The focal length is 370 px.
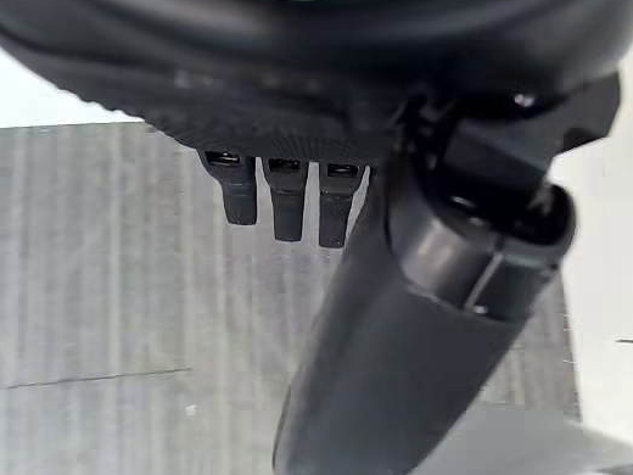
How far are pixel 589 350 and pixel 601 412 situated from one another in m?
0.097

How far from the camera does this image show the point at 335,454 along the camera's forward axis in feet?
0.227

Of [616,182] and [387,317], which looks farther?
[616,182]

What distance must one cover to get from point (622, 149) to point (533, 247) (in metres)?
0.620

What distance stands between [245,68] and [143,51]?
0.012 meters

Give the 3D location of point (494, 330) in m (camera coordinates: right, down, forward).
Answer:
(0.025, 0.013, 0.049)

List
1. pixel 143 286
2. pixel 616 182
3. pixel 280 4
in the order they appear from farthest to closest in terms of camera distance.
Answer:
1. pixel 143 286
2. pixel 616 182
3. pixel 280 4

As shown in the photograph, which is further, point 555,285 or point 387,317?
point 555,285

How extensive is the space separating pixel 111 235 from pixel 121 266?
0.058 metres

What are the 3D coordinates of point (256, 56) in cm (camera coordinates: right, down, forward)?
(-0.7, -2.3, 4.8)

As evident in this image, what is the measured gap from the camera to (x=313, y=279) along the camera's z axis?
0.638m

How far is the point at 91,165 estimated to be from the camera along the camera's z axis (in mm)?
711

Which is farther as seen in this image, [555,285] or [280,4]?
[555,285]

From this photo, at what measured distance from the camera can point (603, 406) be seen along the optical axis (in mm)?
549

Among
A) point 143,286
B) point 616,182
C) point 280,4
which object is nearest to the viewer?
point 280,4

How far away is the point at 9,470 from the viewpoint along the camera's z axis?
60.8 centimetres

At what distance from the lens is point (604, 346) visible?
568 millimetres

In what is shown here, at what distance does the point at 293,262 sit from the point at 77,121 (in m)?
0.440

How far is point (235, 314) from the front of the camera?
2.086 feet

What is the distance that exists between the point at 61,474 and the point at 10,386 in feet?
0.539

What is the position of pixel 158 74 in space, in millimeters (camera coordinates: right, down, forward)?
(-20, -20, 49)

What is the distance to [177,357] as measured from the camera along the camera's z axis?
0.628m

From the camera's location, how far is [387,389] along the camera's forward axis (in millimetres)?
59
